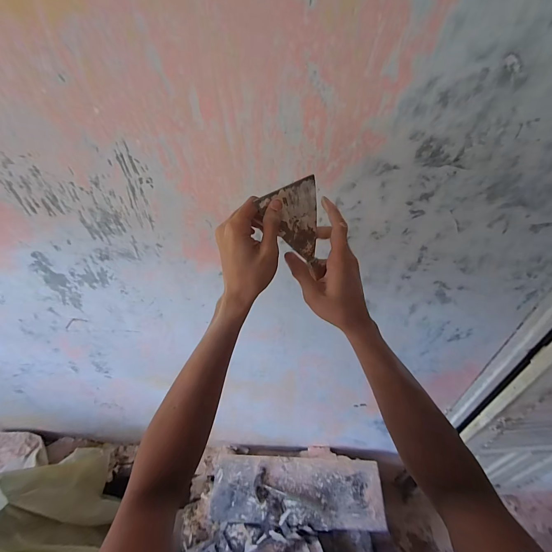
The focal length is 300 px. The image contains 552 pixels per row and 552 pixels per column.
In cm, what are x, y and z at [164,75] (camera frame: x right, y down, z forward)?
(-16.5, -29.9, 44.0)

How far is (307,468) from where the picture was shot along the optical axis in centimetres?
131.9

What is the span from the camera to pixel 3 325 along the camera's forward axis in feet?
2.97

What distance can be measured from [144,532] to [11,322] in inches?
35.14

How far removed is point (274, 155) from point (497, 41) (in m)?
0.34

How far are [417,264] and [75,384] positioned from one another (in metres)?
1.29

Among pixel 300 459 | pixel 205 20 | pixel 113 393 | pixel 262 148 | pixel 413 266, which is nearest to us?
pixel 205 20

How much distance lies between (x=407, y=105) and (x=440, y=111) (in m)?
0.05

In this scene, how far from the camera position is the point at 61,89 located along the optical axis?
0.46 meters

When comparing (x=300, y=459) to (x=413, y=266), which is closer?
(x=413, y=266)

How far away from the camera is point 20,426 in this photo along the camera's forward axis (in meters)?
1.44

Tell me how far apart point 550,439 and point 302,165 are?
145.9cm

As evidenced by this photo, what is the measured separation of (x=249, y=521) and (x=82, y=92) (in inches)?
59.70

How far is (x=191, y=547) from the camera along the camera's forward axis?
1.21 meters

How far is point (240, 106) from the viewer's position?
0.47 metres

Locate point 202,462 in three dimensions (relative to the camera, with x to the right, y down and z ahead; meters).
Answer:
(-0.368, 0.939, 1.484)

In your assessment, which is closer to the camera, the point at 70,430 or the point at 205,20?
the point at 205,20

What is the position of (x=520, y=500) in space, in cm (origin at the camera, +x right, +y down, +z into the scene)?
(126.0, 115.8, 152.4)

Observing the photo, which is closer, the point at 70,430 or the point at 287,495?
the point at 287,495

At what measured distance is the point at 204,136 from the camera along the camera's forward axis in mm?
501

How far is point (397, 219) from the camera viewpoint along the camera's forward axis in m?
0.58

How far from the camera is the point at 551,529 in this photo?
1444mm

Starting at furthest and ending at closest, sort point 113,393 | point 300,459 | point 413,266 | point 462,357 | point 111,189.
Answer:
point 300,459, point 113,393, point 462,357, point 413,266, point 111,189
